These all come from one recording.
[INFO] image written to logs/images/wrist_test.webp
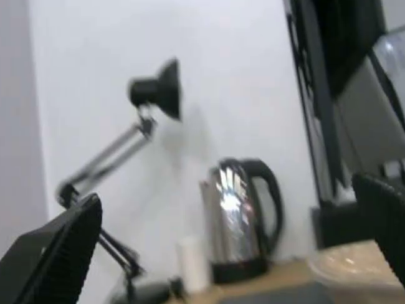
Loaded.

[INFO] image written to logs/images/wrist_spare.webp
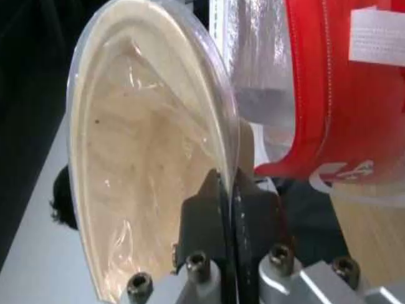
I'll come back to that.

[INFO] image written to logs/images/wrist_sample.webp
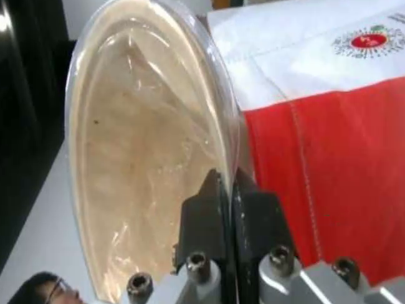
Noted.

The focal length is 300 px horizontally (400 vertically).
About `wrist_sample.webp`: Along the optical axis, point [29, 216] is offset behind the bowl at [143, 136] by 359 centimeters.
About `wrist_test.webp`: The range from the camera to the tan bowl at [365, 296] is 30 centimeters.
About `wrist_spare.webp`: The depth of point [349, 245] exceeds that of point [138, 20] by 55 centimeters.
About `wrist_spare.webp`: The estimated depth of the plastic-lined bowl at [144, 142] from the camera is 19 centimeters.
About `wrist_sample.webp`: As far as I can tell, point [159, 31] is 14 centimeters from the camera.
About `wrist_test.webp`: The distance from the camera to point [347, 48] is 92 centimeters.
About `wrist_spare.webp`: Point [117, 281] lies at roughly 21 centimeters from the camera.
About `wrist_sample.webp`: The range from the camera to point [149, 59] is 16 centimeters.
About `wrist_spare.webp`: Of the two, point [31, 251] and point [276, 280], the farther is point [31, 251].
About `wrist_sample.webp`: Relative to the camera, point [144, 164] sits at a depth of 19 centimeters.
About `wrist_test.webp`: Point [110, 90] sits 100 centimeters from the camera.
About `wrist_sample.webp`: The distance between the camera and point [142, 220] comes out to 20 centimeters.
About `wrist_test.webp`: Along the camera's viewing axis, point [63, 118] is 103 centimeters out.
